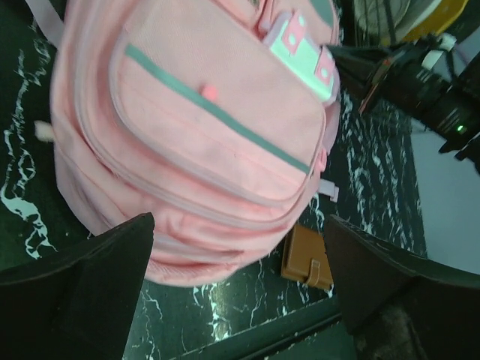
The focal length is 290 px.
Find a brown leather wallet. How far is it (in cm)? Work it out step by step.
Pixel: (305, 262)
Edges: (305, 283), (312, 231)
Size in pixels = √((312 - 305)² + (283 - 231)²) = 52 px
Physical size ≈ 7.8 cm
Distance from the camera = focal length · physical size / size in pixels = 290 · 7.8 / 52 = 43.5 cm
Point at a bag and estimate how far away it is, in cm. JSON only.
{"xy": [196, 108], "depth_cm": 25.1}
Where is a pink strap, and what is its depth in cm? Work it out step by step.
Pixel: (50, 24)
Edges: (38, 26), (57, 14)
Size in pixels = √((57 - 38)² + (26 - 14)²) = 22 px
Physical size ≈ 2.2 cm
Distance from the camera = focal length · physical size / size in pixels = 290 · 2.2 / 22 = 29.0 cm
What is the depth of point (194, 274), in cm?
27.9
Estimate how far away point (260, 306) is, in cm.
39.5
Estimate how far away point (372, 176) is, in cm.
59.9
